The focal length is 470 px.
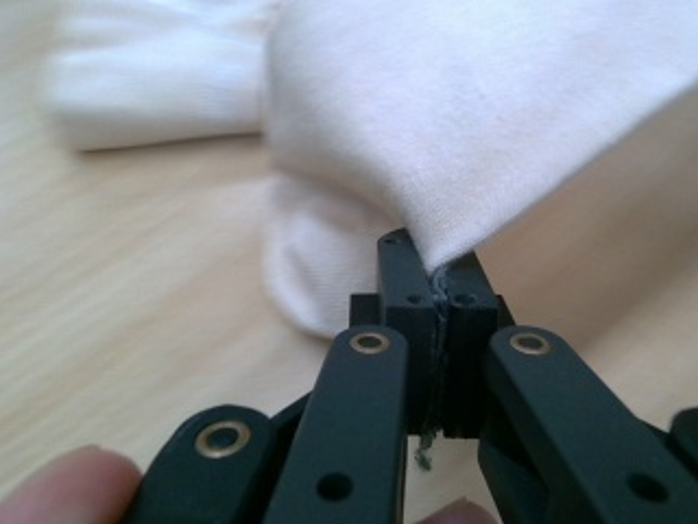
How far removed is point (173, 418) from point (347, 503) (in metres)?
0.09

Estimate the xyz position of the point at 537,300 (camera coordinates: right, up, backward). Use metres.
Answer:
(0.050, -0.010, -0.123)

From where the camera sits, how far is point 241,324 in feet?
0.45

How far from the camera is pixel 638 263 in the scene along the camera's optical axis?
12.2cm

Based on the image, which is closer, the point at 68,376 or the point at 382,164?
the point at 382,164

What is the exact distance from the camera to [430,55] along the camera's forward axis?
103 millimetres

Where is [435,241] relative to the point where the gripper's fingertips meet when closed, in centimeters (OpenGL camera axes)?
(0.2, 1.1, 1.3)

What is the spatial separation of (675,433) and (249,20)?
0.20m

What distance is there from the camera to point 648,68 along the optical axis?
0.09 m

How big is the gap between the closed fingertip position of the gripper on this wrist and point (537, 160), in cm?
3.9

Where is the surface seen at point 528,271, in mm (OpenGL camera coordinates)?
(50, -3, -128)

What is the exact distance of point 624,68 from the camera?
9.1 centimetres

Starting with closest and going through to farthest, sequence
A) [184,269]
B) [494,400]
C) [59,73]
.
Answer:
[494,400] → [184,269] → [59,73]

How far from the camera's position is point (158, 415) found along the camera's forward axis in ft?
0.41

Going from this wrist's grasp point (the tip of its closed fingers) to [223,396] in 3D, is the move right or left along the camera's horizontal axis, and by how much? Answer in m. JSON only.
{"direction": "left", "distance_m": 0.049}

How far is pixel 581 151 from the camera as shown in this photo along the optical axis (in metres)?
0.09

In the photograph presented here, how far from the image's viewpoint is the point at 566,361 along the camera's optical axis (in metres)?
0.07

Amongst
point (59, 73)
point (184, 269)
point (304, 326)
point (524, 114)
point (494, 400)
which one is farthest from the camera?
point (59, 73)

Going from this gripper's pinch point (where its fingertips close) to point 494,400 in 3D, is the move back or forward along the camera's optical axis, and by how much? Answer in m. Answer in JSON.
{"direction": "back", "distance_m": 0.036}

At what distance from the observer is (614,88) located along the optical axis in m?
0.09

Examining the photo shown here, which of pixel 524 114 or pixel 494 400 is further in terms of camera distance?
pixel 524 114

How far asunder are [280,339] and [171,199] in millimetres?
72

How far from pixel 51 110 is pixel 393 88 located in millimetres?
134

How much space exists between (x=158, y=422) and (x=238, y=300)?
0.126ft

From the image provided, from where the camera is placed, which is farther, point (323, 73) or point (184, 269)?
point (184, 269)

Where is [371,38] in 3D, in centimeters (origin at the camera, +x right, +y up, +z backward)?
(0.5, 5.2, -10.9)

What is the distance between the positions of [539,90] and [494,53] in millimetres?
13
